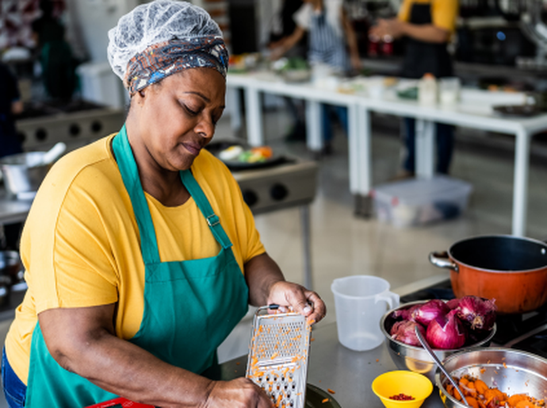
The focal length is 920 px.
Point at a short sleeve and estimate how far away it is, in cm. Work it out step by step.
Position in the image: (70, 244)
Edge pixels: (61, 169), (70, 307)
Size in the image = √((70 - 61)² + (307 - 169)²) = 138 px
Physical size ≈ 26.5 cm
Distance from the camera = focal length · physical size / size in the image = 920 · 26.5 / 138 = 176.7 cm
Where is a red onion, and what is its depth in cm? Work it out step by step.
Position in the image: (477, 312)
Edge pixels: (457, 304), (495, 320)
Size in the image = √((495 - 457)² + (320 - 304)²) = 41 px
Physical size ≈ 8.0 cm
Distance from the camera = focal length · physical size / size in the image = 920 · 8.0 / 41 = 179.5 cm
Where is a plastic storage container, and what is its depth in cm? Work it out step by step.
Position in the image: (421, 200)
Edge pixels: (374, 205), (470, 193)
Size in the image = √((470 - 374)² + (205 - 193)²) = 97 px
Physical size ≈ 51.2 cm
Distance from the camera = focal length · physical size / size in the image = 920 · 51.2 / 97 = 485.6 cm
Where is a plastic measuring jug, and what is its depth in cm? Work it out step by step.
Position in the image: (361, 309)
Edge pixels: (357, 351), (365, 275)
Size in the image = √((365 - 357)² + (351 - 275)²) = 76 px
Physical size ≈ 16.5 cm
Distance from the camera = focal length · physical size / size in the image = 920 · 16.5 / 76 = 199.7 cm
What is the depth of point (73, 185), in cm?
178.9
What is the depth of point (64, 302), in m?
1.72
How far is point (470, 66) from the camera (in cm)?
677.1
